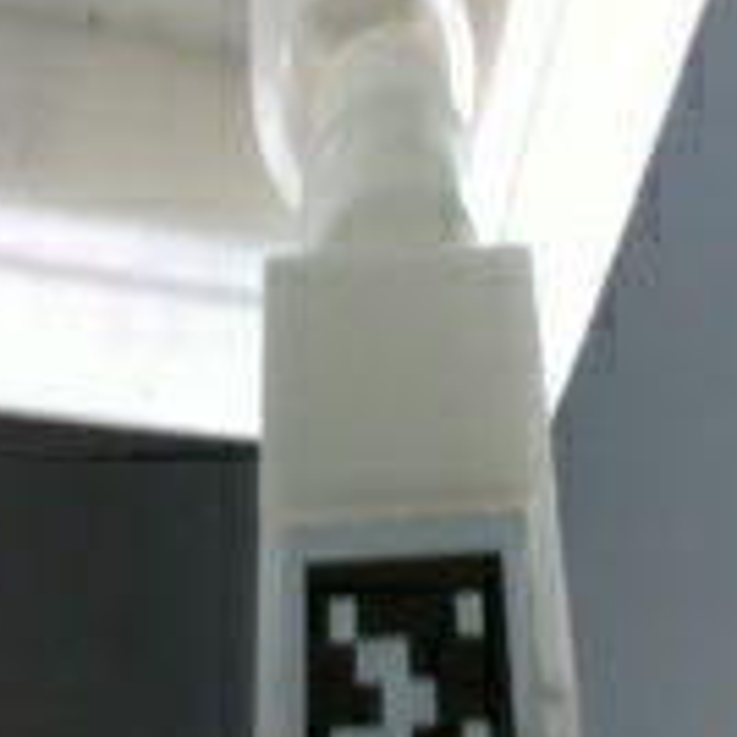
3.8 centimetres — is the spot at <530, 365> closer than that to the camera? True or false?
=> false
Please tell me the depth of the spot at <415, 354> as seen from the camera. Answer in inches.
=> about 3.2 inches
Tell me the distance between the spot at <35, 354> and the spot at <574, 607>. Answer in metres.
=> about 0.164 metres
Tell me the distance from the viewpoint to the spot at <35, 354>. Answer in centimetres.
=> about 14.4 centimetres
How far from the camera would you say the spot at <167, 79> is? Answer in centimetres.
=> about 15.2 centimetres
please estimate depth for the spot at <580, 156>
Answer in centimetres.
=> about 13.9 centimetres
